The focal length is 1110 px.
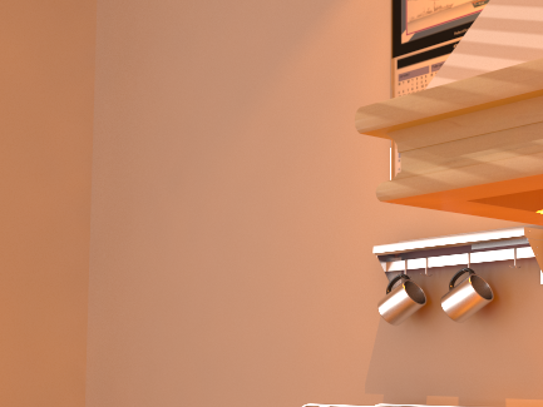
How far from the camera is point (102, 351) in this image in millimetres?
3395

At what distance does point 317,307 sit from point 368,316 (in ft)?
0.57

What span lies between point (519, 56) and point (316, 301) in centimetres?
130

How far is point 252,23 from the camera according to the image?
117 inches

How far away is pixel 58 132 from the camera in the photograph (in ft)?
11.5

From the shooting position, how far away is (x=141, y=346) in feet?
10.6

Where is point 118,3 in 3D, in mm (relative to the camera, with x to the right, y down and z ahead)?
(-484, -633, 3538)

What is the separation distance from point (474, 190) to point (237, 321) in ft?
4.97

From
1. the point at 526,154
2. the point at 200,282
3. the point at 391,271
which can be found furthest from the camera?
the point at 200,282

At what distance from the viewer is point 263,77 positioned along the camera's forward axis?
290 cm

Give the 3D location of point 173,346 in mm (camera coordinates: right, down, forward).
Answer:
(-274, 400, 3089)

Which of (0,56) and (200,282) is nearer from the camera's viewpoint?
(200,282)

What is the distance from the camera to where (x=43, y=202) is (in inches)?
135

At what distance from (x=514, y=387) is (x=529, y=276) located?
218 mm

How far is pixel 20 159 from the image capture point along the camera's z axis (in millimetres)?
3407

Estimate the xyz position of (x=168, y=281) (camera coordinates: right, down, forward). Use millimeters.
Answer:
(-292, 221, 3145)

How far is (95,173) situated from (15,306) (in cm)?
50

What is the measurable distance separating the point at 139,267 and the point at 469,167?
1994 millimetres

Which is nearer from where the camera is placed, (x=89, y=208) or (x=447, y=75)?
(x=447, y=75)

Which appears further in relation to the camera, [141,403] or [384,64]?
[141,403]

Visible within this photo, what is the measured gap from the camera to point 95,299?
346 centimetres

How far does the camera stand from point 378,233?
250cm

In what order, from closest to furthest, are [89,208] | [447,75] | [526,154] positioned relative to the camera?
[526,154] → [447,75] → [89,208]
